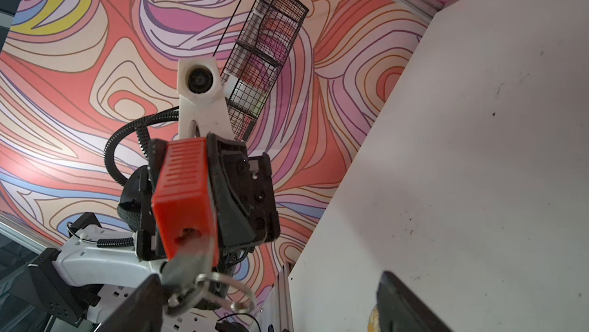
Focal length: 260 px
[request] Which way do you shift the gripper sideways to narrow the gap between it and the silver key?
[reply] Left.
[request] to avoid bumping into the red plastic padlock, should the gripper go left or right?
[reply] Right.
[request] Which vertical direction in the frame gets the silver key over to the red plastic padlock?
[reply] Up.
